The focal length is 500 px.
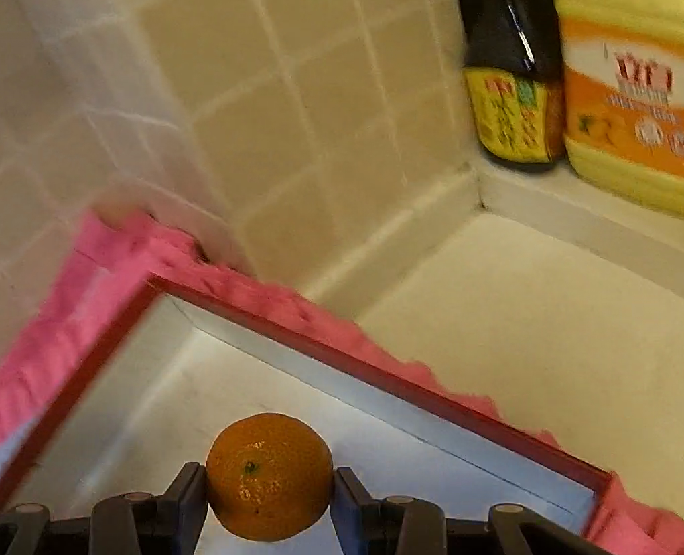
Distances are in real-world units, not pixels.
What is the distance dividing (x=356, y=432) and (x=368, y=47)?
0.262 meters

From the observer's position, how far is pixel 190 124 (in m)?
0.271

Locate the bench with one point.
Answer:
(570, 365)

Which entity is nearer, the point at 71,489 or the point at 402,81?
the point at 71,489

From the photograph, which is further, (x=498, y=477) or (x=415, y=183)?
(x=415, y=183)

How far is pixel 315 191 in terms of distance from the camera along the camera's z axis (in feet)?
1.163

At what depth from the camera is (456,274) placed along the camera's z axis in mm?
427

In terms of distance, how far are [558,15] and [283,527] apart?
1.303 ft

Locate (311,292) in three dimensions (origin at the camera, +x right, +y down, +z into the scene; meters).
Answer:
(-0.023, 0.011, 0.380)

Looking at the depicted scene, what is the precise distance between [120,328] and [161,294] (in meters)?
0.038

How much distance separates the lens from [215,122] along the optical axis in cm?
28.1

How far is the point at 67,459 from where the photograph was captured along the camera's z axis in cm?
29.6

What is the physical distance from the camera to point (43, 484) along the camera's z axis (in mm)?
280

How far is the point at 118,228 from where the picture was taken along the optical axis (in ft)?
1.469

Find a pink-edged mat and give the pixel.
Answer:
(108, 311)

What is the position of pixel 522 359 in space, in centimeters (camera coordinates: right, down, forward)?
(13.4, 5.6, 34.9)

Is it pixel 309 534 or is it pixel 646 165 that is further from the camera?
pixel 646 165

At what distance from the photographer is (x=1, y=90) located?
1.083 ft

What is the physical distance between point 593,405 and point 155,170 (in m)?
0.361
